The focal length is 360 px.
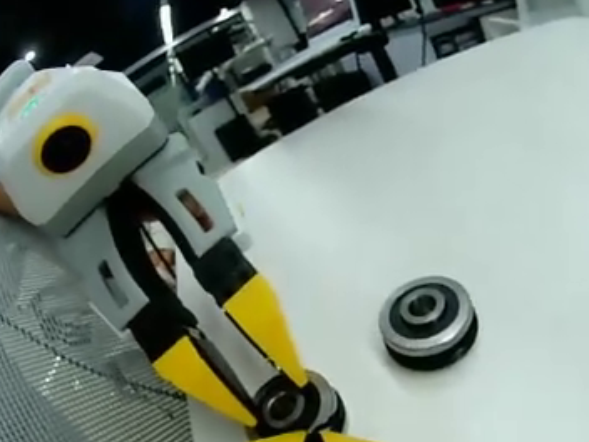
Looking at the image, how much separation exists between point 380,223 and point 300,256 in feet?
0.206

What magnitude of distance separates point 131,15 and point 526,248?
4.359 metres

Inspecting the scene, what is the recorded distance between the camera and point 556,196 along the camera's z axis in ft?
0.582

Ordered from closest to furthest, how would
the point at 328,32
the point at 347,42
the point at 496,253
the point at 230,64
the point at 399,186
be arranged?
1. the point at 496,253
2. the point at 399,186
3. the point at 347,42
4. the point at 328,32
5. the point at 230,64

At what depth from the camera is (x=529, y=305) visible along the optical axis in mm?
132

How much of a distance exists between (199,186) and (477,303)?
0.141 meters

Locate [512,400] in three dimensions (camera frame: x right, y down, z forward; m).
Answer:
(0.082, 0.066, 0.102)

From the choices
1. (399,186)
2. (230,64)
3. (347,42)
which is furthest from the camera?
(230,64)

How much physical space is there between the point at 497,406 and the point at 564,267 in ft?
0.267

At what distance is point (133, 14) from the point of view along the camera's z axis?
3.210 m

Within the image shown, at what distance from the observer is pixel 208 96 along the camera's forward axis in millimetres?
3421

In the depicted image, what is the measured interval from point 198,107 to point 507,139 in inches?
143.02

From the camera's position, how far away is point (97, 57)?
343.3cm

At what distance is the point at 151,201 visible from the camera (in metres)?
0.161

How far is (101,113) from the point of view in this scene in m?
0.126

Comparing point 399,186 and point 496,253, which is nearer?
point 496,253

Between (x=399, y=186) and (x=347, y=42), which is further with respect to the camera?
(x=347, y=42)

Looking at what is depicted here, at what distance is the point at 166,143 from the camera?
0.546ft

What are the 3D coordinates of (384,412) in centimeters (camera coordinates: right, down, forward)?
(3.6, 7.9, 12.7)

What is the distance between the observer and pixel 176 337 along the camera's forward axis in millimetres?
134

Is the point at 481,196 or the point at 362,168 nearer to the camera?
the point at 481,196

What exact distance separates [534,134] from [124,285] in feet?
1.034

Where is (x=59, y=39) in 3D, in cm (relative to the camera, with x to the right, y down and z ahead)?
(-245.2, -195.2, 273.0)
